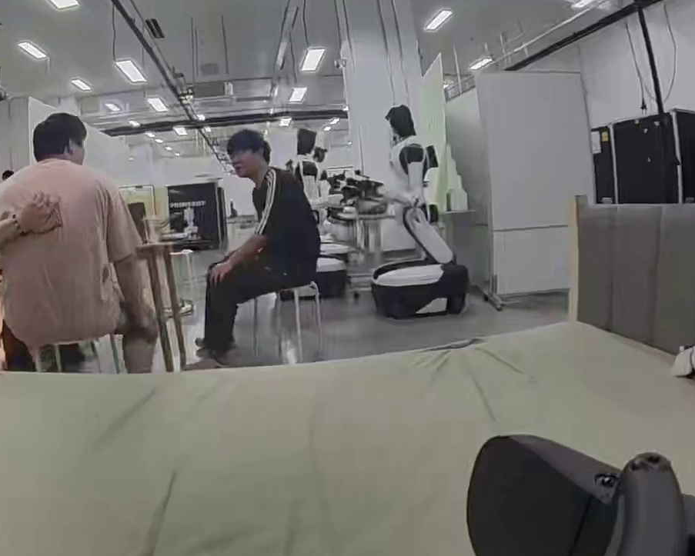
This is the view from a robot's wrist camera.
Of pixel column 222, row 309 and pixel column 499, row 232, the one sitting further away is pixel column 499, row 232.
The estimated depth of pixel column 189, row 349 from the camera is 9 ft.
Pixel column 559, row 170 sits 11 ft from the camera.
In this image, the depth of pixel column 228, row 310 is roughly 7 ft.
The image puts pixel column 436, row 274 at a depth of 10 ft.
